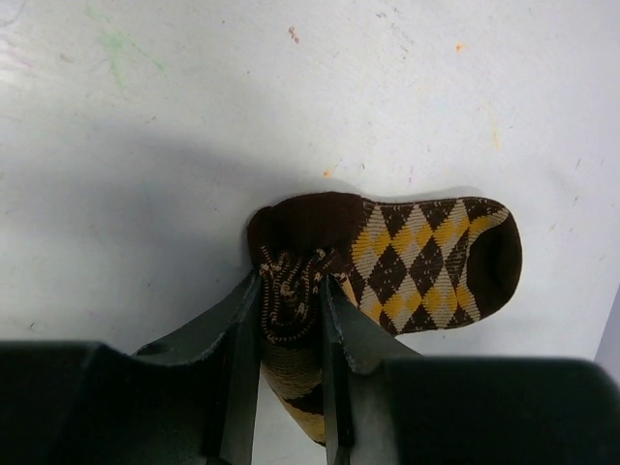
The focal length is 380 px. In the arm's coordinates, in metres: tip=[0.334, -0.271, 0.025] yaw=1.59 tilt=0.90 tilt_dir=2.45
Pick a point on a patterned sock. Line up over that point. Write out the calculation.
Patterned sock: at (436, 263)
Where the gripper would land: (293, 280)
Gap right in the picture: about 0.097 m
Gap up in the picture: about -0.013 m (as if seen from straight overhead; perspective puts the point's pixel above the landing spot)
Picture right, in the arm's axes = (cos(yaw), sin(yaw)) = (cos(1.59), sin(1.59)) = (-0.019, 1.000)
Picture up, in the arm's axes = (-sin(yaw), cos(yaw)) = (-1.000, -0.019)
Move = gap right * picture right + gap up * picture up = 0.097 * (-0.019, 1.000) + (-0.013) * (-1.000, -0.019) = (0.011, 0.097) m
Goal = tip + move = (0.334, -0.271) + (0.011, 0.097) = (0.345, -0.174) m
Distance to move = sqrt(0.011^2 + 0.097^2) = 0.098 m
Lined up before the move (within 0.02 m)? 0.098 >= 0.02, so no
